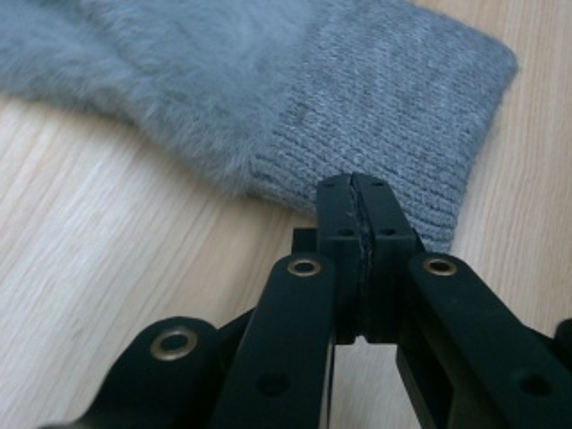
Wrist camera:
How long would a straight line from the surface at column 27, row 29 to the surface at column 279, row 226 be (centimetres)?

10.4 cm or so.

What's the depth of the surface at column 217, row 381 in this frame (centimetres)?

6.2 cm, roughly.

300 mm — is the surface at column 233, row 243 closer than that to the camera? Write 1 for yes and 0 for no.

1

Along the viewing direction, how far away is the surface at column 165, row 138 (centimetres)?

The surface at column 165, row 138 sits about 12.5 cm away.

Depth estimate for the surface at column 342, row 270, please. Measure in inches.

I'd say 3.3 in.

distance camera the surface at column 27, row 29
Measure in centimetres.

The depth is 13.4 cm.

